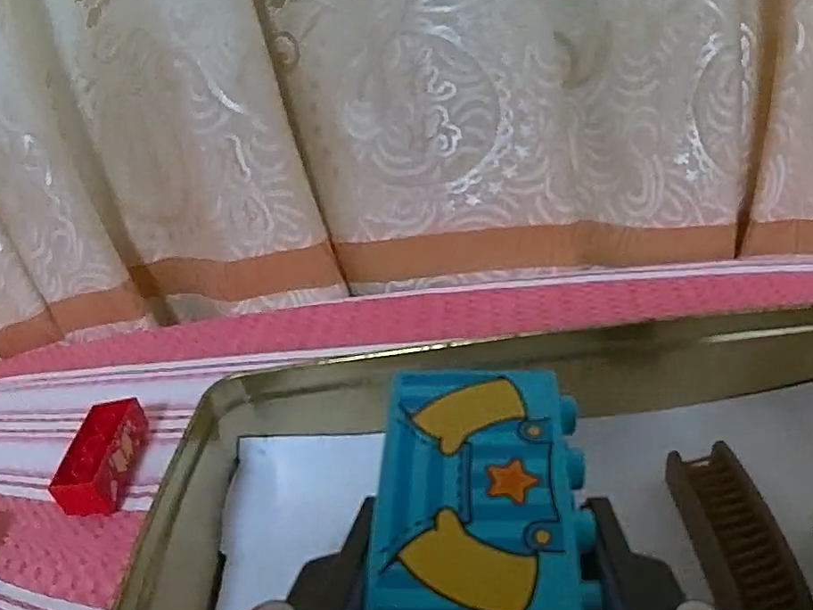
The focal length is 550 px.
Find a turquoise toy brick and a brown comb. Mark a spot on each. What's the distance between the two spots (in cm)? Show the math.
Turquoise toy brick: at (474, 525), depth: about 9.8 cm
Brown comb: at (746, 539), depth: about 15.2 cm
Gap in the image plane: about 8.7 cm
Depth gap = 15.2 - 9.8 = 5.4 cm
Straight-line distance = sqrt(gap in the image plane^2 + depth gap^2) = sqrt(8.7^2 + 5.4^2) = 10.2 cm
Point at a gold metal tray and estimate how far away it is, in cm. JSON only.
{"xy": [588, 344], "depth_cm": 20.6}
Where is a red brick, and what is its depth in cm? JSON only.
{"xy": [97, 458], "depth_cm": 20.6}
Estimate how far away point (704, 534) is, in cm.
15.9
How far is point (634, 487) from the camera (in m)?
0.194
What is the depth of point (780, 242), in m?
0.341
